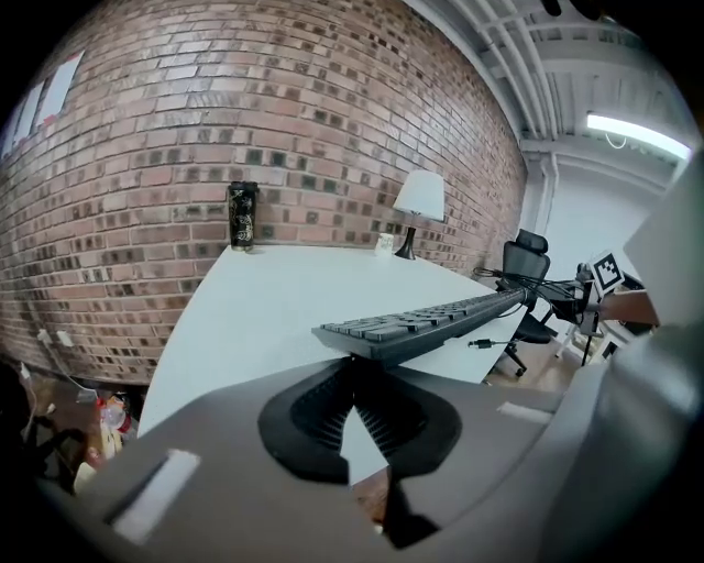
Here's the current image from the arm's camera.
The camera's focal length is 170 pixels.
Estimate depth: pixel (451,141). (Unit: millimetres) Pixel (451,141) sits about 714mm away.
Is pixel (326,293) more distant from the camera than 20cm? yes
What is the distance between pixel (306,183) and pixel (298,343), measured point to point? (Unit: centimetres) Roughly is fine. Best guess: 53cm.
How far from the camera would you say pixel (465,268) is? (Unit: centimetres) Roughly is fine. Looks like 132cm.
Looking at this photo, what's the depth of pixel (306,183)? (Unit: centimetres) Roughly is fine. Roughly 51cm.
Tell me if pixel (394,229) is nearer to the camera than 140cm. yes
